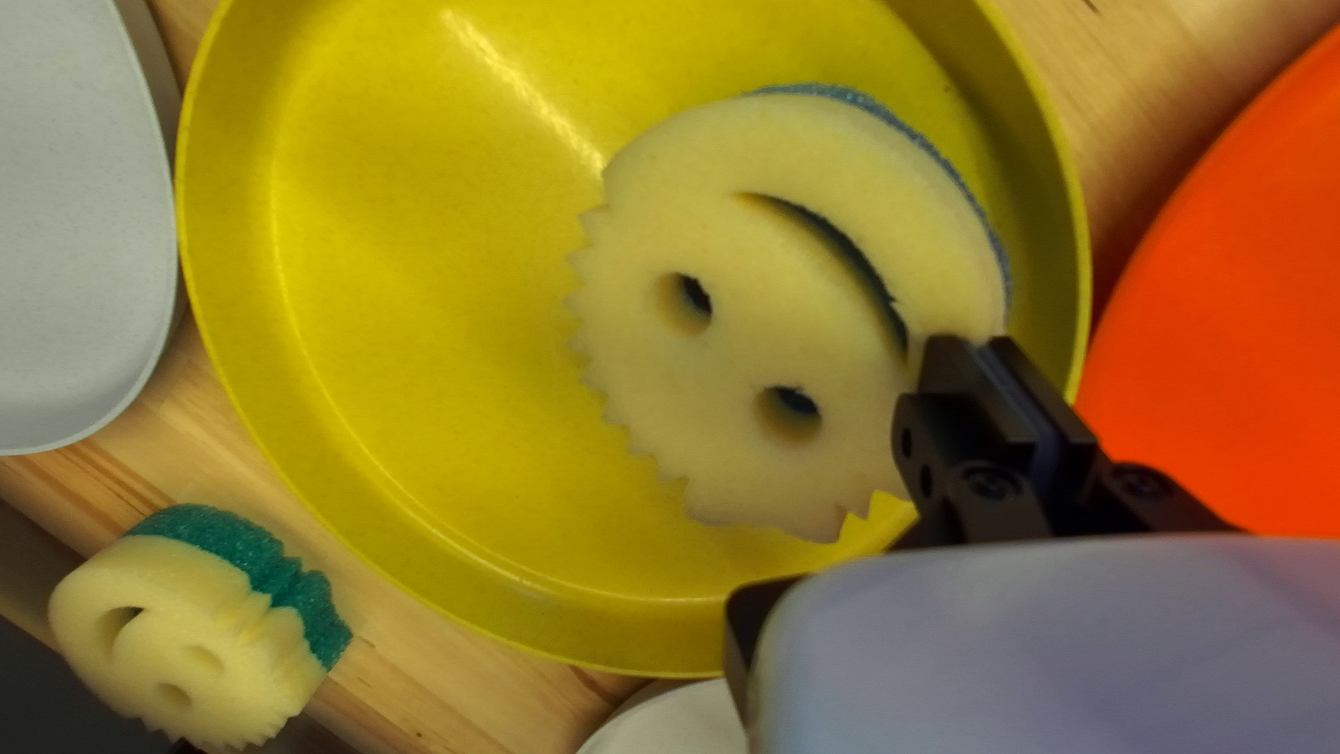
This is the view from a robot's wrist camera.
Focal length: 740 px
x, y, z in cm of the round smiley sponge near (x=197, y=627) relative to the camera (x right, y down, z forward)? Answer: [-17.5, 8.6, 27.6]
